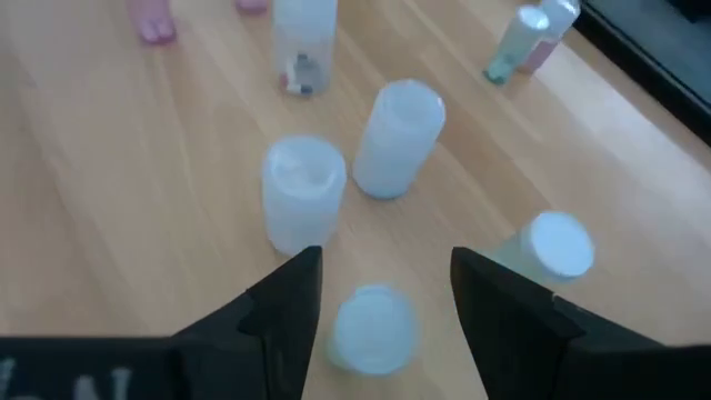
Q1. Work out how far the small pale bottle near (372, 327) is from the camera's viewpoint. (in metres)
A1. Around 0.115 m.

Q2. How far do you reckon the small pale bottle near (372, 327) is from pixel (272, 326)? (in metres)
A2. Around 0.061 m.

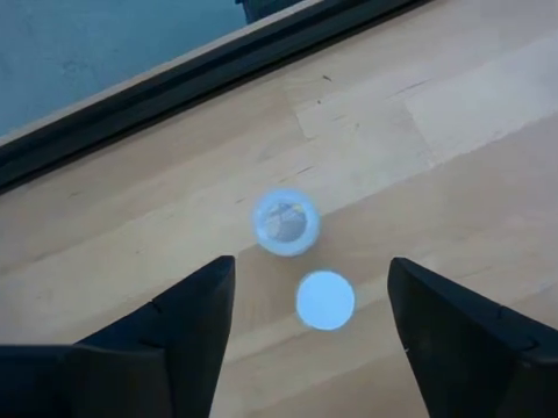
Q3. Work out how far the black frame rail near (136, 110) is from the camera's viewpoint. (in metres)
A3. Around 0.236 m.

Q4. How far do you reckon pixel (508, 135) is from pixel (444, 69)? (in metres)
A4. Around 0.058 m.

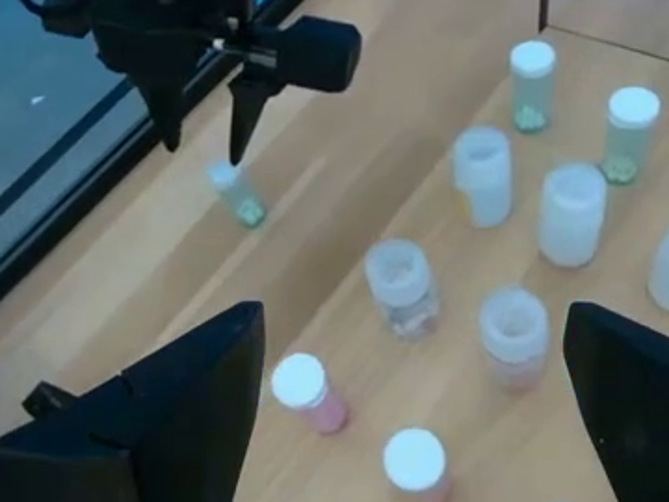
Q5. Work out how far the small green-tinted medicine bottle near (238, 198) is from the camera's viewpoint. (in metres)
A5. Around 0.460 m.

Q6. How far do you reckon the small green-tinted medicine bottle near (238, 198) is from pixel (253, 225)? (in metres)
A6. Around 0.030 m.

